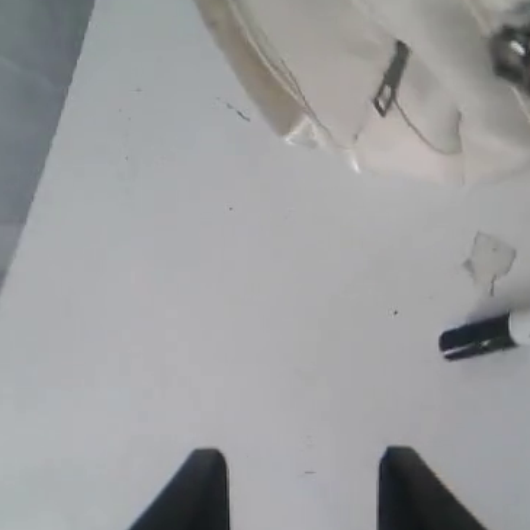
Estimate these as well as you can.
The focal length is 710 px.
fingertips to the zipper slider: 3.2 cm right, then 5.2 cm up, then 16.9 cm forward
